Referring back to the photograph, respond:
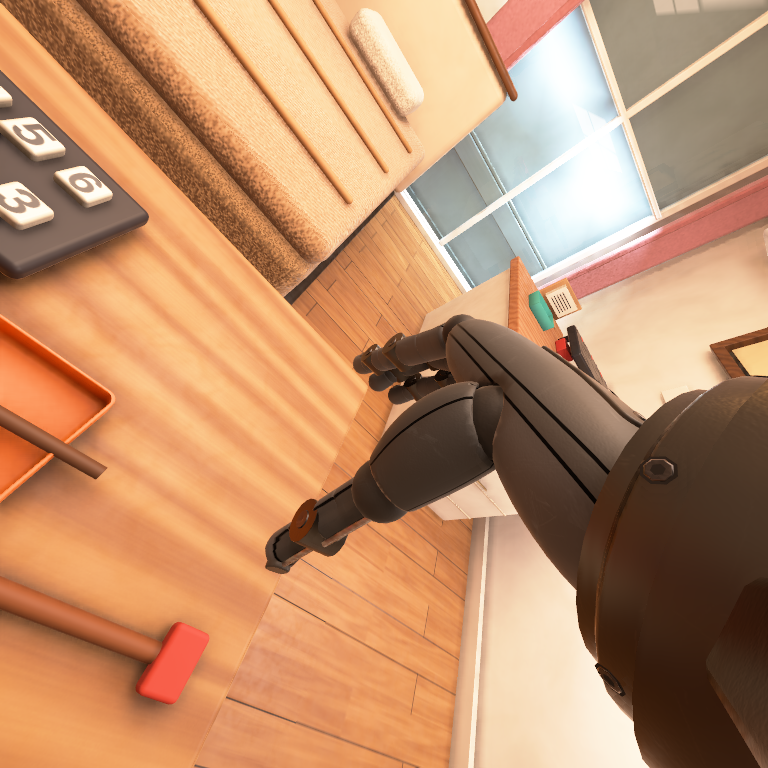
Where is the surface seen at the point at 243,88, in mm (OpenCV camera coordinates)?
(-384, -808, 911)

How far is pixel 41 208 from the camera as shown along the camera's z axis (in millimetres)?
301

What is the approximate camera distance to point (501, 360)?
0.09 metres

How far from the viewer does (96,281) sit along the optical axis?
35.4 centimetres

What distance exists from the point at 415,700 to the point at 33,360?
1762mm

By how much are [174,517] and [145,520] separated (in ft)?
0.08

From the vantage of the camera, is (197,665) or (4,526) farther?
(197,665)

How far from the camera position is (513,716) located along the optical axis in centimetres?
140.3

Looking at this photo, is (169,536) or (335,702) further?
(335,702)

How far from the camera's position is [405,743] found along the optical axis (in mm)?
1276

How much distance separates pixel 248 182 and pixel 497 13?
7.392ft

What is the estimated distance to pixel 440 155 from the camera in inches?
87.12

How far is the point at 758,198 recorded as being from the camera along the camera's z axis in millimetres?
2189

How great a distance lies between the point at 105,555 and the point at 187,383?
0.589 ft

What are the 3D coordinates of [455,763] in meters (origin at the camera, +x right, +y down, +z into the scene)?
(0.296, 1.570, 1.380)

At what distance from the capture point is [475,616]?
172.4 centimetres

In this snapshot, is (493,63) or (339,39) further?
(493,63)

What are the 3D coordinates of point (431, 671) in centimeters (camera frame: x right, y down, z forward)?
(21.1, 127.9, 148.3)

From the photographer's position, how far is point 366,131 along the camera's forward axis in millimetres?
1432

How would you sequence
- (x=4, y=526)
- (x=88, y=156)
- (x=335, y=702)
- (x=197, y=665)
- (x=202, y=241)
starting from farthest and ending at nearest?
(x=335, y=702) → (x=202, y=241) → (x=88, y=156) → (x=197, y=665) → (x=4, y=526)

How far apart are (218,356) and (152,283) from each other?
0.11m

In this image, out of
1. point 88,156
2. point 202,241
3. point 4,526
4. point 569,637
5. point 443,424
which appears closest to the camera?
point 443,424

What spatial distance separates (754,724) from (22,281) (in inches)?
18.66
